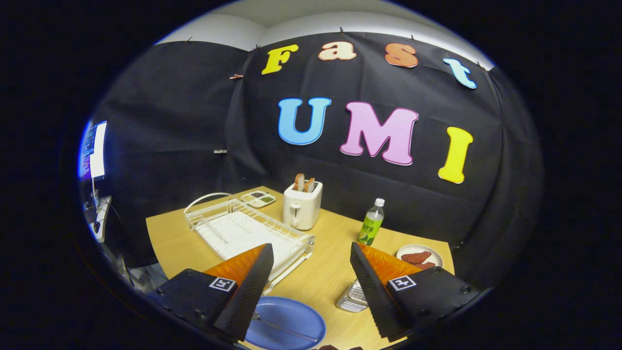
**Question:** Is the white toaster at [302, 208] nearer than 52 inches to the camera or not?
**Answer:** Yes.

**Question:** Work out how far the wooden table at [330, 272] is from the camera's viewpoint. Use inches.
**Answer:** Around 15.0 inches.

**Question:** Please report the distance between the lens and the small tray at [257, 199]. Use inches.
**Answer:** Around 30.1 inches.

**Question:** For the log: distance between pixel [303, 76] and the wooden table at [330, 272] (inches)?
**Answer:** Around 41.0 inches.

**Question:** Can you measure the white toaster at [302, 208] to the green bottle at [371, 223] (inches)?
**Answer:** Around 9.5 inches.

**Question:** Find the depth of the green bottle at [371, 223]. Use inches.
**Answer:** Around 18.3 inches.

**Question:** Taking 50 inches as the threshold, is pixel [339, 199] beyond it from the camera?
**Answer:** No.

